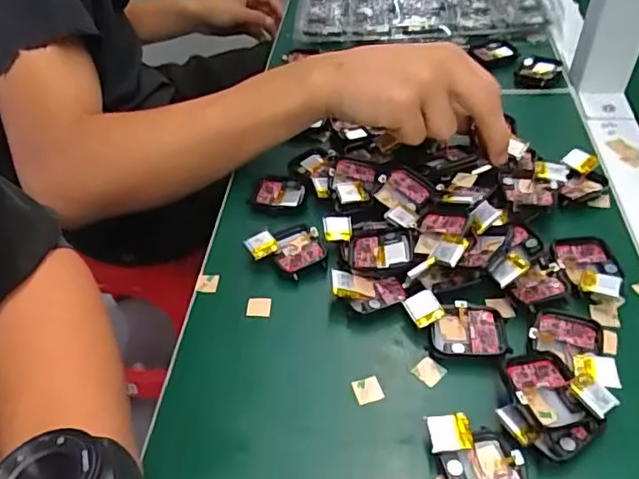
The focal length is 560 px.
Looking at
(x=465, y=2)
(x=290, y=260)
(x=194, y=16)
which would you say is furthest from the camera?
(x=194, y=16)

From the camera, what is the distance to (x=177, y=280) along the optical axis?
0.88m

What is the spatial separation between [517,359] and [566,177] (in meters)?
0.19

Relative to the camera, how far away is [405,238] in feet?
1.26

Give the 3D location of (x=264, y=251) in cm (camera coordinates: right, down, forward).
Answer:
(-3.9, 0.8, 39.4)

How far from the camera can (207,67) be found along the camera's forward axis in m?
0.89

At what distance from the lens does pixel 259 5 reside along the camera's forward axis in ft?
2.89

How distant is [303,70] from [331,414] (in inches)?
10.30

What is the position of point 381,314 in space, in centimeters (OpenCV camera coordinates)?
(3.9, 4.8, 36.2)

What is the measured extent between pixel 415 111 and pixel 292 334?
7.22 inches

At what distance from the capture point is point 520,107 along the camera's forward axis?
1.818 feet

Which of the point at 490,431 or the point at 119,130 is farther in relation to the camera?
the point at 119,130

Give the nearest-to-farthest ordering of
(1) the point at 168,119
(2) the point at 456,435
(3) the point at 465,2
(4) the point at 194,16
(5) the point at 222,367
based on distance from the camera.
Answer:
(2) the point at 456,435 → (5) the point at 222,367 → (1) the point at 168,119 → (3) the point at 465,2 → (4) the point at 194,16

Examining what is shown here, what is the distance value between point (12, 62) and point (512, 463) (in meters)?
0.46

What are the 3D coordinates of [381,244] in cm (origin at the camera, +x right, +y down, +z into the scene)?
(4.2, 0.4, 38.8)

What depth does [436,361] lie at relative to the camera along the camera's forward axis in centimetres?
33.7

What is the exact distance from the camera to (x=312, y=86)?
1.389ft

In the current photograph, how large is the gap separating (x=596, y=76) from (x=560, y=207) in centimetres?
18.2

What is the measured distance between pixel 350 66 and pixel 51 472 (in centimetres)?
33.3

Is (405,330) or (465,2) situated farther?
(465,2)

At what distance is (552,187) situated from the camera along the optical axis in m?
0.42

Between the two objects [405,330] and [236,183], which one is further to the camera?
[236,183]

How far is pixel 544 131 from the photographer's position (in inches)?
22.52
